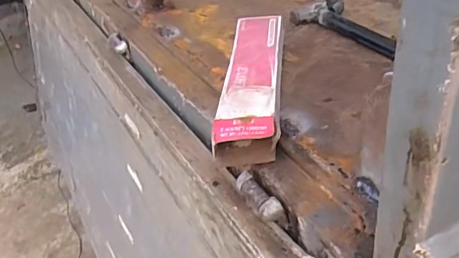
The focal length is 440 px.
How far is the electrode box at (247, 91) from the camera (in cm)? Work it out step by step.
Endpoints: (248, 17), (245, 165)
Physical size ~ 21.4 cm
Size in the image = sqrt((248 - 245)**2 + (165 - 17)**2) = 148 px
Depth = focal length * physical size / size in the image = 440 * 21.4 / 148 = 63.6 cm
